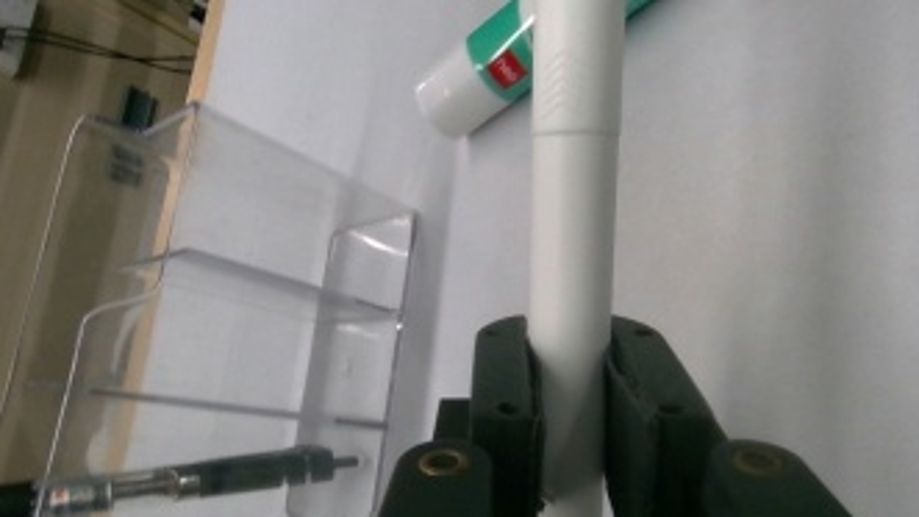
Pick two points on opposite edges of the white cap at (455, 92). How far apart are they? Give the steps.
True size ≈ 2.3 cm
Edge pixels: (437, 68), (478, 124)
Size in the image = sqrt((478 - 437)^2 + (124 - 68)^2) = 69 px
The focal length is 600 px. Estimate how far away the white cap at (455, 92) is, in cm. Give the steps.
Depth = focal length * true size / size in the image = 600 * 2.3 / 69 = 20.0 cm
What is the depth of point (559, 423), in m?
0.091
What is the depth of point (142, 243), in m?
0.209
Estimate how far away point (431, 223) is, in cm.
22.8
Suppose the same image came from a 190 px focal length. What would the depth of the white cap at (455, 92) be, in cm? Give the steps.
Depth = focal length * true size / size in the image = 190 * 2.3 / 69 = 6.3 cm
